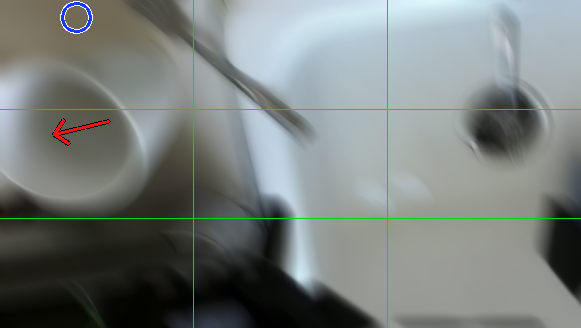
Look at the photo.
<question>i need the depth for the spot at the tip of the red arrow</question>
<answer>36.6 centimetres</answer>
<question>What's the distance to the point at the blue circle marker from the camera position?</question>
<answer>41.7 centimetres</answer>
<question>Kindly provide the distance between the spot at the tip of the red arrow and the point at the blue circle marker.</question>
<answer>11.3 centimetres</answer>
